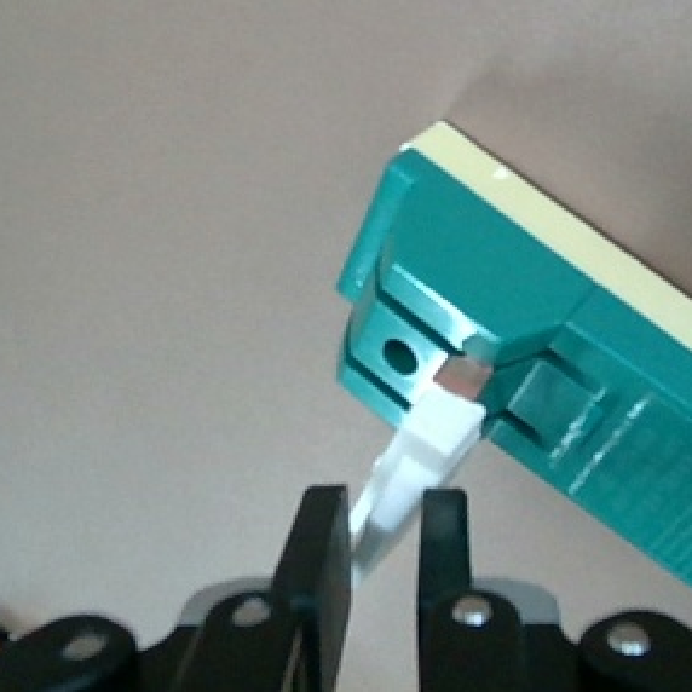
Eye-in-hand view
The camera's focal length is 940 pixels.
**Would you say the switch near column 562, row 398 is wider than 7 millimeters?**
yes

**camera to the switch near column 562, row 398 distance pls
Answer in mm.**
In this image, the depth of the switch near column 562, row 398 is roughly 192 millimeters.

